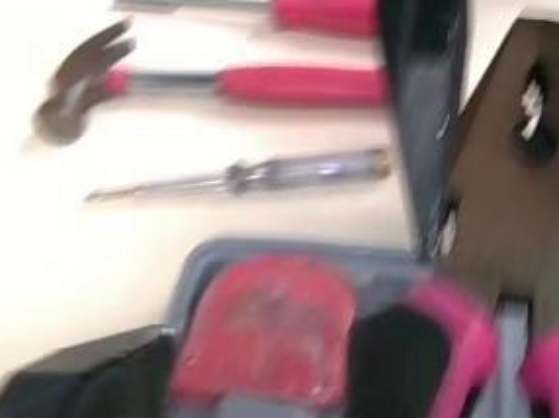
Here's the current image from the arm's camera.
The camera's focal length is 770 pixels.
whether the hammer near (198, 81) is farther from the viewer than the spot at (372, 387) Yes.
